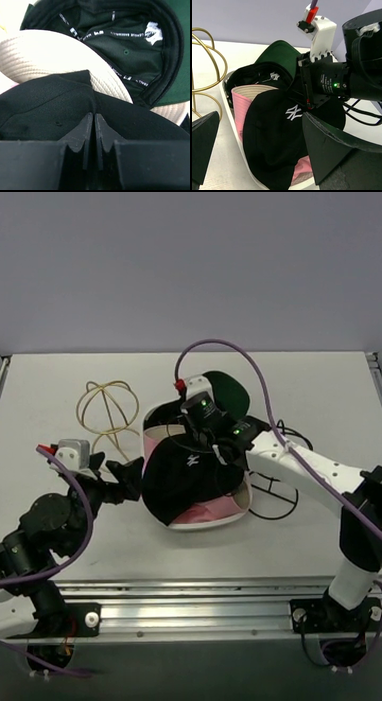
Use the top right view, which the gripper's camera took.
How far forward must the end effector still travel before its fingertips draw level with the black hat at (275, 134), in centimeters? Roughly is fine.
6
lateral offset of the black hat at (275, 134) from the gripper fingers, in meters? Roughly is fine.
right 0.02
